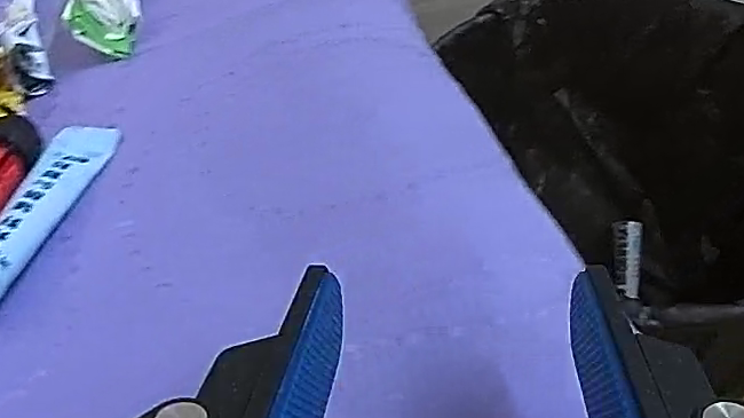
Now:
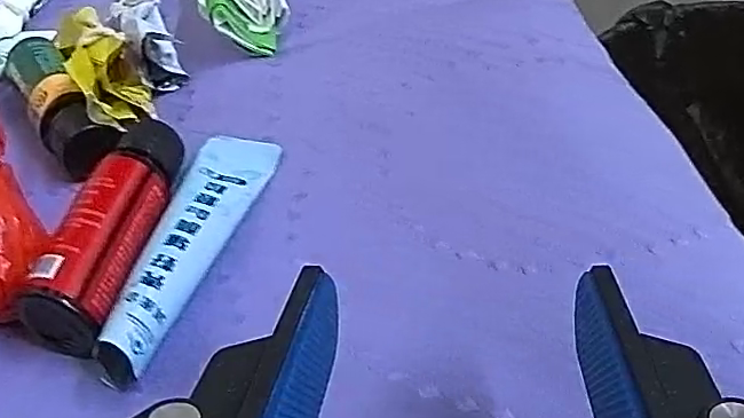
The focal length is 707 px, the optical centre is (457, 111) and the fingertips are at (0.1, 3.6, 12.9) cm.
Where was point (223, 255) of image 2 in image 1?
[65, 220]
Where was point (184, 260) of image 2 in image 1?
[29, 220]
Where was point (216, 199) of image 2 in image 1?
[61, 174]
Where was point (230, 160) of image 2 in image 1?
[77, 144]
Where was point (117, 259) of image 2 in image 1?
out of view
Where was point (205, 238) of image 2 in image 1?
[49, 205]
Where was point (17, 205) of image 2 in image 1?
out of view
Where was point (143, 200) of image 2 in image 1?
[1, 177]
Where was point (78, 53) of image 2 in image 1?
out of view
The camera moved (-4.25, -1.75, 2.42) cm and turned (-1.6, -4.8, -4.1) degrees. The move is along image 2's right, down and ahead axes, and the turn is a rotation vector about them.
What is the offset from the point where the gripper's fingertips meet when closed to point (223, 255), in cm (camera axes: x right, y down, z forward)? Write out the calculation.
In image 1: (65, 220)
Lens distortion: too large to triangulate
Depth ≈ 17.2 cm
Right of the camera ≈ -6.0 cm
Down from the camera ≈ 3.7 cm
Offset = (right, down, depth) - fingertips = (-6.0, 3.7, 17.2) - (0.1, 3.6, 12.9) = (-6.1, 0.1, 4.3) cm
Between the fingers? no
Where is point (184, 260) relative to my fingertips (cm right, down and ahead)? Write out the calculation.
In image 1: (29, 220)
Lens distortion: noticeable, but triangulation still works here
Without the rotation = (29, 220) rotated by (1.6, 4.8, 4.1) degrees = (102, 168)
Shift in y = 168 - 260 = -92 px
Pixels from centre = 168 - 111 = 57 px
Depth = (focal length × move down - pixels from centre × move ahead) / shift = (707 × (-1.75) - 57 × 2.42) / (-92) = (-1237.25 - 137.94) / (-92) = -1375.19 / (-92) = 14.9 cm
Right of the camera ≈ -6.2 cm
Down from the camera ≈ 3.4 cm
Offset = (right, down, depth) - fingertips = (-6.2, 3.4, 14.9) - (0.1, 3.6, 12.9) = (-6.3, -0.2, 2.0) cm
Between the fingers? no
